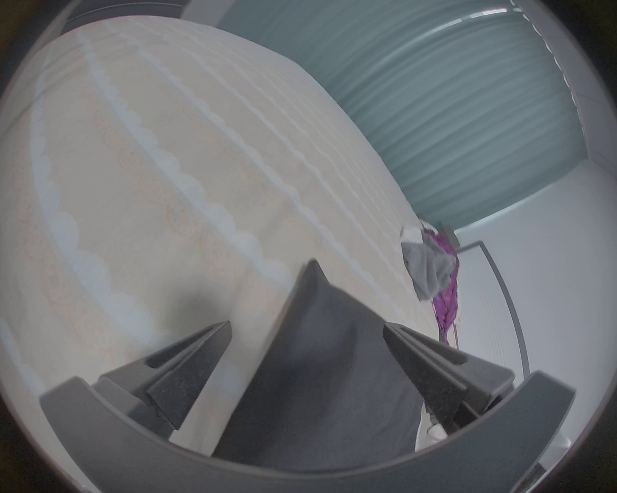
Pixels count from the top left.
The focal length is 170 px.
Question: What's the distance from my viewpoint to point 255,146? (Unit: millimetres) Leave out the unit.
Answer: 151

Question: Please report the distance between the lens and point 314,286. (Unit: millimetres) Leave out the unit.
Answer: 125

Question: Where along the depth axis is point 321,238, counting from the camera? (Unit: millimetres) Leave out the unit.
Answer: 169

